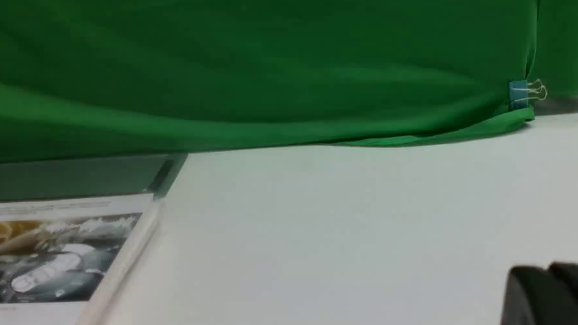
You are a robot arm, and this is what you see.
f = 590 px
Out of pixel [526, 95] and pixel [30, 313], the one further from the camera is pixel [526, 95].
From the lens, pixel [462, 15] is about 0.59 meters away.
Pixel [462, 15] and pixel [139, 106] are 0.37 meters apart.
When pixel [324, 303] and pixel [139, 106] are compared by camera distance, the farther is pixel [139, 106].
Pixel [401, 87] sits 0.63 meters from the camera.
